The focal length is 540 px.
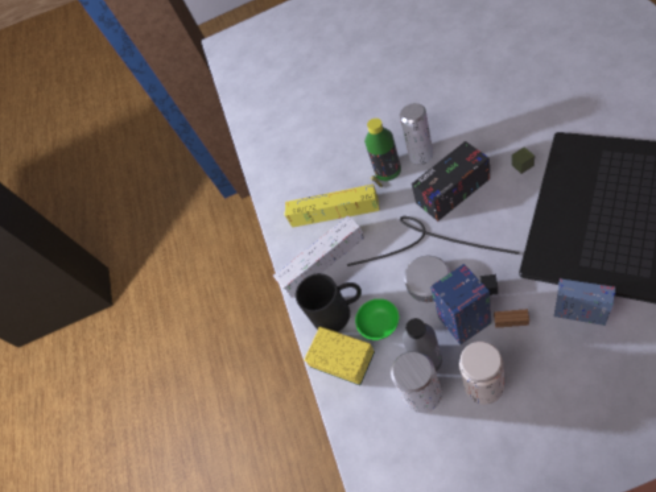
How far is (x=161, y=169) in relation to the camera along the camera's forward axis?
100.99 inches

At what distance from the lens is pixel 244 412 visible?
1809 millimetres

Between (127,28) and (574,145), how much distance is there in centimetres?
129.9

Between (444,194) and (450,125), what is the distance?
24.7 centimetres

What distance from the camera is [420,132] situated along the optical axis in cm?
108.4

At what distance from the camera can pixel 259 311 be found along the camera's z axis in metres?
2.001

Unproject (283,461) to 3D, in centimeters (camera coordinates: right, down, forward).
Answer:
(-14.0, 67.3, 168.5)

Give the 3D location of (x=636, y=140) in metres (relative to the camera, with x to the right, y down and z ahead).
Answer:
(0.599, -0.205, 1.034)

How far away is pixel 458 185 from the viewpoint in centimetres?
103.8

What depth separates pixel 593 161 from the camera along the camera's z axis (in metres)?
1.037

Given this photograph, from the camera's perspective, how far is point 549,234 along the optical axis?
98.2cm

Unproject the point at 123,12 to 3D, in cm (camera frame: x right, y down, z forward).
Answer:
(-58.5, -66.8, 160.4)

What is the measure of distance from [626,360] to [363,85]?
86.2 cm

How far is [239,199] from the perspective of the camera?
232.6 cm

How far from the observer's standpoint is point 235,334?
1979 millimetres

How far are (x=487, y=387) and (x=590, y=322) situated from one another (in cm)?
23.8
